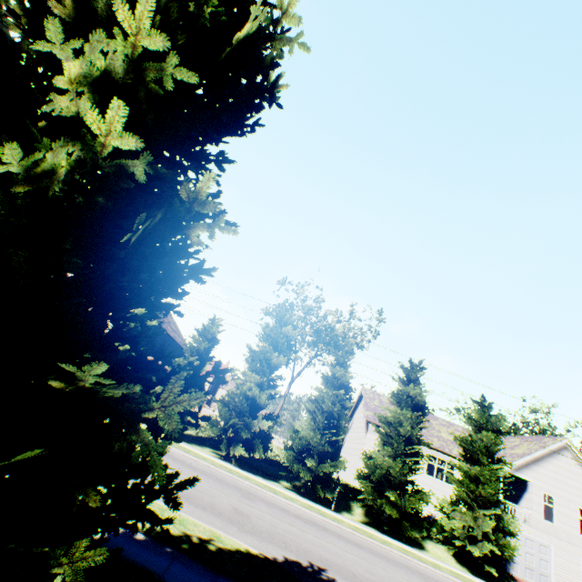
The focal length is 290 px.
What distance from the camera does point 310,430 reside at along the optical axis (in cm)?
2152

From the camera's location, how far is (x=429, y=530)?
21047mm

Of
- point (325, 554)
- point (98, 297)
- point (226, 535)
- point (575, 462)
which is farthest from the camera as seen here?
point (575, 462)

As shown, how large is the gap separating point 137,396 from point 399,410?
72.0ft

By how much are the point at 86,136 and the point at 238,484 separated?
53.3 feet

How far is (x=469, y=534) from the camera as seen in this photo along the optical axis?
59.1 ft

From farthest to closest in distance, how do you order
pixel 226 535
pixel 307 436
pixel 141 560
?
1. pixel 307 436
2. pixel 226 535
3. pixel 141 560

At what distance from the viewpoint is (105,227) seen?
3012mm

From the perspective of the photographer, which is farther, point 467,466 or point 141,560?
point 467,466

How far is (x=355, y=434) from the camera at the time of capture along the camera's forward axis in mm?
34281

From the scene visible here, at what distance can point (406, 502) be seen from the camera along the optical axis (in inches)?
693

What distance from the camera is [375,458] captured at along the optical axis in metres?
19.8

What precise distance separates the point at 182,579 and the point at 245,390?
52.3 ft

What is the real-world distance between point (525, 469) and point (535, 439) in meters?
4.69

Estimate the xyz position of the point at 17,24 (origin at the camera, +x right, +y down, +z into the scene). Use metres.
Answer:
(-2.84, -2.78, 3.03)

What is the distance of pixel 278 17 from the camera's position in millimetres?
3533

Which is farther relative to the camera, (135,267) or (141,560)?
(141,560)

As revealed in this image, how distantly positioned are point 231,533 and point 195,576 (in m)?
3.30

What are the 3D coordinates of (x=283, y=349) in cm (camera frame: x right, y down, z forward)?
(-60, 454, 2253)

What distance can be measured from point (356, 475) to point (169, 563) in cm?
1803

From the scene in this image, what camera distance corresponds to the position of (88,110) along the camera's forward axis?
2051 millimetres

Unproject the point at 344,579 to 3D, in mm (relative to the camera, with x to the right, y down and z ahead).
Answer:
(1462, 7938, 8000)

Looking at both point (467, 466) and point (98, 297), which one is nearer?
point (98, 297)
